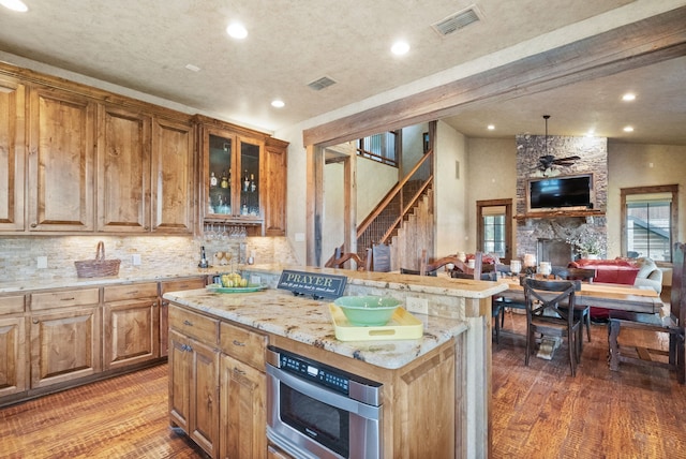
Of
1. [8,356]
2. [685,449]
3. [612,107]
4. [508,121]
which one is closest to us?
[685,449]

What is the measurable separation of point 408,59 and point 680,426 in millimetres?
3543

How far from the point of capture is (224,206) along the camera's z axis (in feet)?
14.2

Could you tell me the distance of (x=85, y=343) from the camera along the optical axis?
9.96 feet

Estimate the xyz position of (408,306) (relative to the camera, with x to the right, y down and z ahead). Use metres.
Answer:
(0.34, 0.40, 1.80)

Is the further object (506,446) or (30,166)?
(30,166)

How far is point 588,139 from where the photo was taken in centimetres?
808

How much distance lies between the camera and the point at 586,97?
210 inches

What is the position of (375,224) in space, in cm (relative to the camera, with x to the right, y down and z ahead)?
(64, -9, 671)

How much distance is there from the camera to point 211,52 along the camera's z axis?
3.08 meters

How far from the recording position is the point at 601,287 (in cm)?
395

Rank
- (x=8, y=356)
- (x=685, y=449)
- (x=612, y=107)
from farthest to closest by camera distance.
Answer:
(x=612, y=107), (x=8, y=356), (x=685, y=449)

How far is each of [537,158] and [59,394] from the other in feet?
31.8

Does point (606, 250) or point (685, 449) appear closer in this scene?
point (685, 449)

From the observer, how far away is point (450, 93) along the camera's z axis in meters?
3.38

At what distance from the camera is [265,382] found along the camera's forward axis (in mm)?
1610

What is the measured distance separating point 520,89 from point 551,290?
1947 mm

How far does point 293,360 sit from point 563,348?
4.03 metres

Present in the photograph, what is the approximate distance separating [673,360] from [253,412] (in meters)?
4.03

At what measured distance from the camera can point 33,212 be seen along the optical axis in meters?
2.96

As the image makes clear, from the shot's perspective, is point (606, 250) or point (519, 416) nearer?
point (519, 416)

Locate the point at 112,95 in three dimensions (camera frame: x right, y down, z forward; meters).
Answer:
(-2.27, -1.31, 3.38)

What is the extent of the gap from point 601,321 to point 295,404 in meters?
5.61
